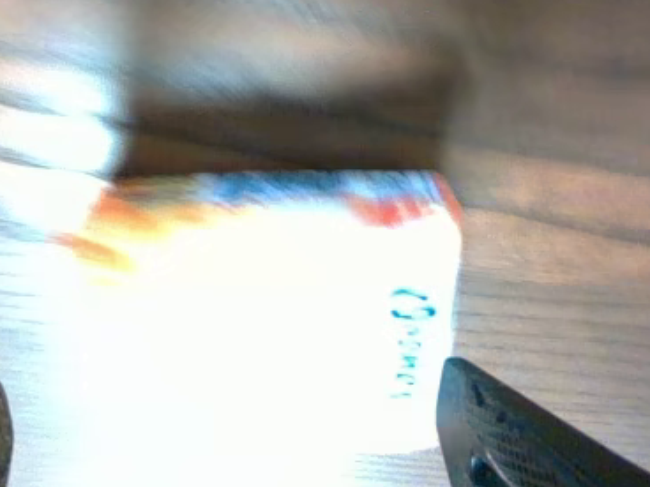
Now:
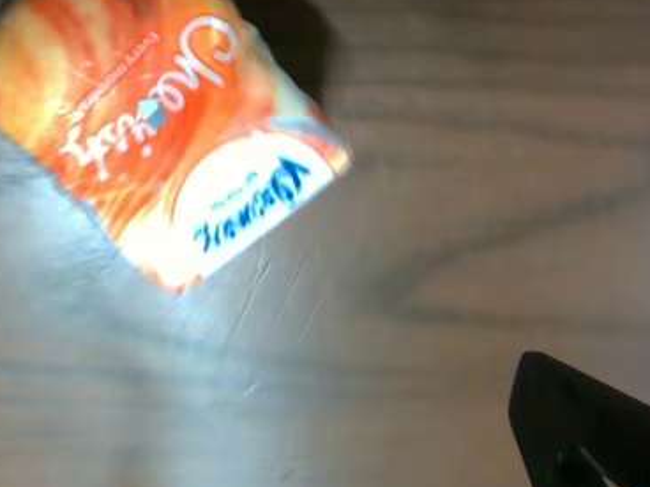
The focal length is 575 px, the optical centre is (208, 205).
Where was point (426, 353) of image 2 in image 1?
out of view
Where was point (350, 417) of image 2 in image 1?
out of view
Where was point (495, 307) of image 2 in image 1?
out of view
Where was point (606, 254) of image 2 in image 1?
out of view
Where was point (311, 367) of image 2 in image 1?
out of view
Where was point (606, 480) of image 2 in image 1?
on the gripper
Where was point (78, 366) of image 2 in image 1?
out of view
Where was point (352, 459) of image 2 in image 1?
out of view
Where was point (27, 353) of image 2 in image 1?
out of view
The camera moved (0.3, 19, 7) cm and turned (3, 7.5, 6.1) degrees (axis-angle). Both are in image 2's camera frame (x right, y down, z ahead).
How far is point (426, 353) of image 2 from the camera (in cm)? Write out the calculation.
Match in image 1: out of view, so can't triangulate
Estimated depth ≈ 19.3 cm
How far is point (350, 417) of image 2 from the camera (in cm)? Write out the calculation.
Match in image 1: out of view, so can't triangulate
Estimated depth ≈ 20.6 cm
